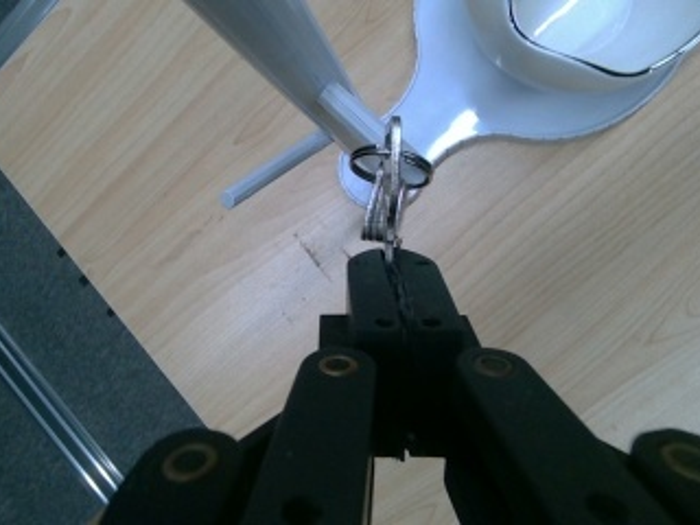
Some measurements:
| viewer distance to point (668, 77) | 28.5 cm |
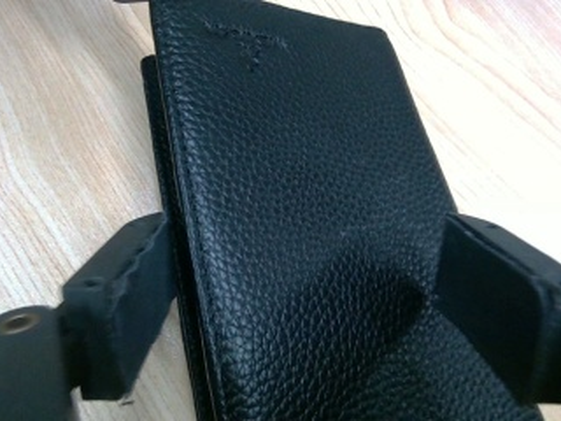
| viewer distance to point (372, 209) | 9.7 cm |
